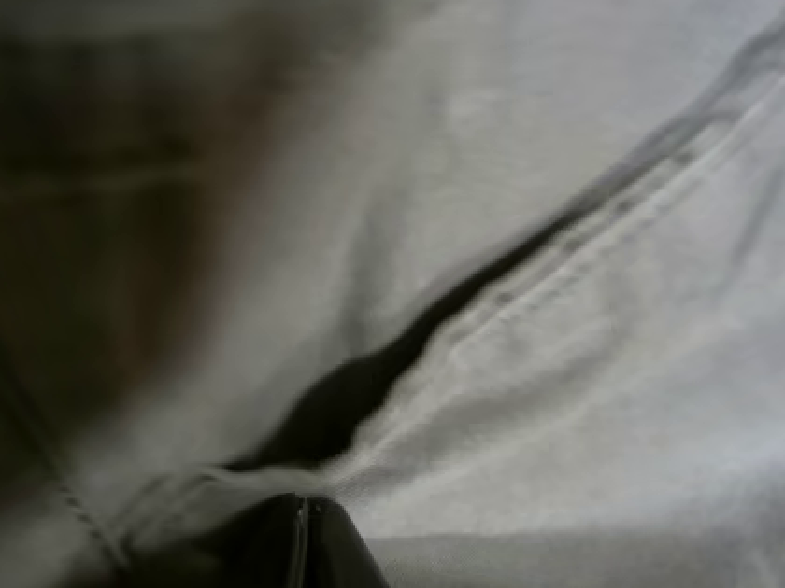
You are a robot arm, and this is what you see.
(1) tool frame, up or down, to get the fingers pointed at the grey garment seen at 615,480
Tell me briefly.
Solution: Go down.
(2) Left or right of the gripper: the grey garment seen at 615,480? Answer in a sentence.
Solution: In the photo, the grey garment seen at 615,480 is found to the right of the gripper.
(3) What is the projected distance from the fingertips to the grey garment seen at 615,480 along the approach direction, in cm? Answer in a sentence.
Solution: Along where the gripper points, the separation between its tips and the grey garment seen at 615,480 is 3.8 centimeters.
